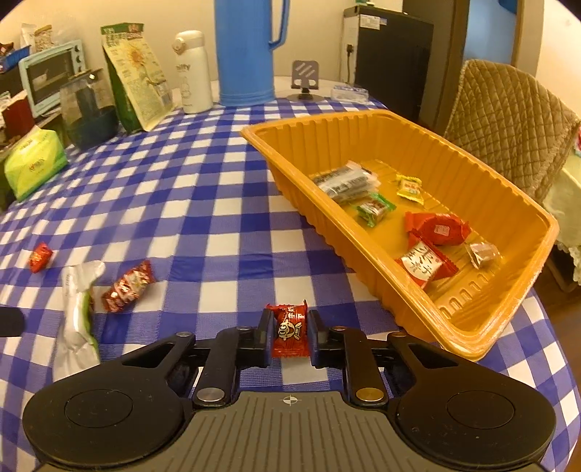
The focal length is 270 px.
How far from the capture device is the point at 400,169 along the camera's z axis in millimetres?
324

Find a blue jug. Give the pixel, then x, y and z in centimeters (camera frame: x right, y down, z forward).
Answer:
(244, 51), at (-9.3, -41.0, 44.2)

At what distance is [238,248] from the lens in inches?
9.12

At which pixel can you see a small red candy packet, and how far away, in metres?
(291, 330), 0.130 metres

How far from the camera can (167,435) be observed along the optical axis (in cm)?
4.1

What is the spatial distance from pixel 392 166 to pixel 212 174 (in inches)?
9.16

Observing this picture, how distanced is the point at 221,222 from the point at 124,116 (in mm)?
394

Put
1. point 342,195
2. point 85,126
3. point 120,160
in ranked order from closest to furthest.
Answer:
point 342,195
point 120,160
point 85,126

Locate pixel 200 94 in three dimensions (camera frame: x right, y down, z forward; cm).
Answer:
(-18.6, -32.9, 47.9)

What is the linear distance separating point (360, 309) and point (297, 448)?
158 mm

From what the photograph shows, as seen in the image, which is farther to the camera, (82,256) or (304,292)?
(82,256)

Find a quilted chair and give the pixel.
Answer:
(508, 123)

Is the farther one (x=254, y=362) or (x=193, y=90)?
(x=193, y=90)

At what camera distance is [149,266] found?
20.3 centimetres

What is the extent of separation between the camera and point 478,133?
0.625 meters

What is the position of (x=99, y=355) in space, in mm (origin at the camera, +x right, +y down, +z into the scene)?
(-138, 76, 151)

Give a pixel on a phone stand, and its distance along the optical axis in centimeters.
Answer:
[305, 82], 51.2 centimeters

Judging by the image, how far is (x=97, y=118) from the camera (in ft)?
1.321

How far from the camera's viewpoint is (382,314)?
18.7 centimetres

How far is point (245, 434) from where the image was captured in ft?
0.147

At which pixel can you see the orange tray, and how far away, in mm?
(501, 320), 108 mm

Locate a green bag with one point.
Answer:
[136, 76]

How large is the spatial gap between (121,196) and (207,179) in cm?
11.8
